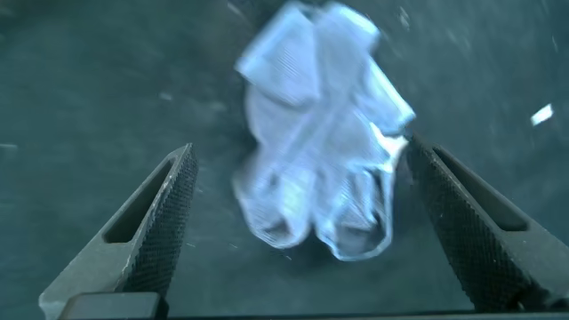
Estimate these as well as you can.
* **depth at the spot at (127, 57) (cm):** 18
* **depth gap the spot at (361, 306) vs the spot at (266, 99) (cm):** 6
* **estimated 3D distance, the spot at (266, 99) to the spot at (207, 80) (cm):** 5
* **closer: the spot at (172, 58) or the spot at (277, 103):** spot at (277, 103)
* **the spot at (207, 80) camera depth (cm):** 19
* **Euclidean the spot at (127, 57)–the spot at (316, 207) (cm):** 15
* **the spot at (316, 207) camera range (cm):** 16
* **the spot at (277, 103) → the spot at (172, 58) length (cm):** 8
